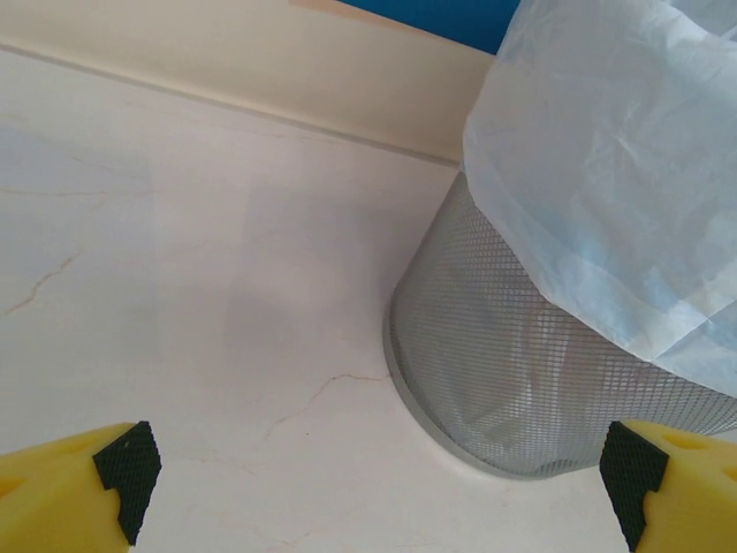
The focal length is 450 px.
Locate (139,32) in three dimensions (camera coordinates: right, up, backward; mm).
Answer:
(-225, 239, -441)

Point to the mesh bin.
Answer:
(518,369)

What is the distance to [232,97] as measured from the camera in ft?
1.635

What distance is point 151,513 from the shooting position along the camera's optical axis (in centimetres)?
25.4

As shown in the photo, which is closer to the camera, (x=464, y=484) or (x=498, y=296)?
(x=498, y=296)

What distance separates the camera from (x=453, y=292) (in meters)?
0.276

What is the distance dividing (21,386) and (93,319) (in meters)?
0.056

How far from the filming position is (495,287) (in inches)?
9.54

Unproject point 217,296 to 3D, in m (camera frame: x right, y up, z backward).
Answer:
(-0.117, -0.016, -0.348)

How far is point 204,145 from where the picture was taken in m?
0.440

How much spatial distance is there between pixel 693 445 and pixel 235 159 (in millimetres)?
434

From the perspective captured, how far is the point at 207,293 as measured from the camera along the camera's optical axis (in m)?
0.347

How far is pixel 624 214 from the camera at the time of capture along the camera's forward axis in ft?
0.473

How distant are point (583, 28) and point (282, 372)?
0.272m

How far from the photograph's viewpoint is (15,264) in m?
0.311

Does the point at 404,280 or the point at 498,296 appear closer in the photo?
the point at 498,296

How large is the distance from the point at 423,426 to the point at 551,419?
10.8 cm

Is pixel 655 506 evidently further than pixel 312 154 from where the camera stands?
No
